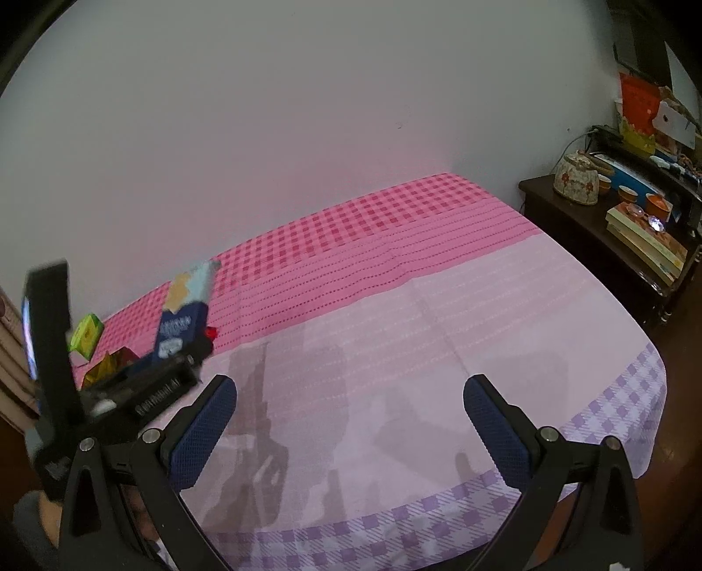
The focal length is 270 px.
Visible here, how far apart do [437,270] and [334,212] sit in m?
0.28

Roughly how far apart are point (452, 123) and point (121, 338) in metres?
0.91

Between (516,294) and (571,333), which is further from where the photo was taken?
(516,294)

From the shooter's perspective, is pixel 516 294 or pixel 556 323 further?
pixel 516 294

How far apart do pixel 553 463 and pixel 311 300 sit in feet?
1.13

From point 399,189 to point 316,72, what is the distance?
0.998 feet

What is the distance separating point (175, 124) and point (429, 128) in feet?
1.72

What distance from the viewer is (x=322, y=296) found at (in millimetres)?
369

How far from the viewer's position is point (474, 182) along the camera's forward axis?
23.11 inches

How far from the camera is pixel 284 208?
21.25 inches

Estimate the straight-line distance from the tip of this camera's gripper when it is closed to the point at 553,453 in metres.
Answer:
0.10

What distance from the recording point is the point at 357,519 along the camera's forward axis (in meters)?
0.17

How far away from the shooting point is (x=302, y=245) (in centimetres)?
47.7

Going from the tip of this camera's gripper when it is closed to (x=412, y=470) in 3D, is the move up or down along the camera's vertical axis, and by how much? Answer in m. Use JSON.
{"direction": "down", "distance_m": 0.109}

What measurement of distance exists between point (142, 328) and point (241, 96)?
51.2cm

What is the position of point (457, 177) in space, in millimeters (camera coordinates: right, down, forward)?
(242, -270, 528)

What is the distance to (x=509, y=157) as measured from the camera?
0.55 m

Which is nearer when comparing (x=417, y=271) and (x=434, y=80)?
(x=417, y=271)

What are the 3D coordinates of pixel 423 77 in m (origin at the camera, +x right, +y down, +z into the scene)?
(0.152, -0.455, 0.404)

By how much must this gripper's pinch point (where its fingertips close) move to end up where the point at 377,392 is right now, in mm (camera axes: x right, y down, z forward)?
(26, 56, 124)

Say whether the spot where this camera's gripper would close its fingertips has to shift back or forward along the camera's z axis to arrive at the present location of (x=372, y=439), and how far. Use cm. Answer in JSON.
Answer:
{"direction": "forward", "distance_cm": 9.1}

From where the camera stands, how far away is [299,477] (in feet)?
0.68

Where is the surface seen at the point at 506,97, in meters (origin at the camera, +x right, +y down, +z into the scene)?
(0.386, -0.492, 0.440)

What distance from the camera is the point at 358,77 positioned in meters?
0.39

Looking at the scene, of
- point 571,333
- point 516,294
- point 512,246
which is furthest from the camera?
point 512,246

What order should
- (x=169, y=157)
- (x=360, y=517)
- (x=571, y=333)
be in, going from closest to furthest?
(x=360, y=517) < (x=571, y=333) < (x=169, y=157)

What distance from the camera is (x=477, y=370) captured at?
9.35 inches
